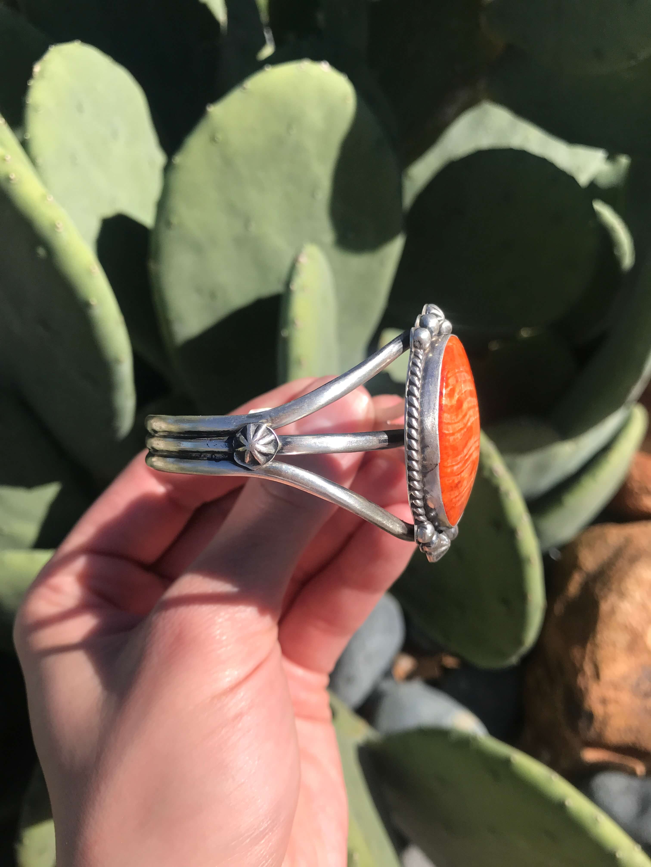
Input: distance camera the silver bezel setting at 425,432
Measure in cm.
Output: Maybe 18.9 centimeters.
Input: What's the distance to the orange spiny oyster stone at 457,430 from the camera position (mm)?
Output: About 199 millimeters from the camera.
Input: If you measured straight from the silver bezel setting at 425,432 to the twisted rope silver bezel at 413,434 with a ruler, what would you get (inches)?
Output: The distance is about 0.1 inches.
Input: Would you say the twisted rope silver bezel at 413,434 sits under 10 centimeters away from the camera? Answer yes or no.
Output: no
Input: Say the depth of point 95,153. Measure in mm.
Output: About 275 millimeters from the camera.
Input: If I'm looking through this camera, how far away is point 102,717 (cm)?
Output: Looks like 19.7 centimeters.
